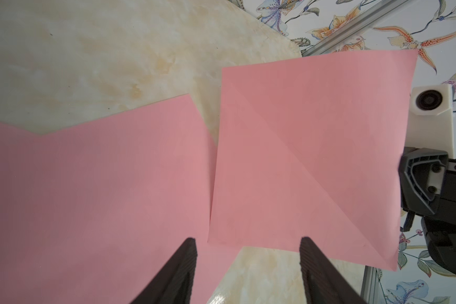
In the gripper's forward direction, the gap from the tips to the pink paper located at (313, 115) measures 10 centimetres.
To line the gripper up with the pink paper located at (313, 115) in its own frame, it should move 6 centimetres right and 4 centimetres up.
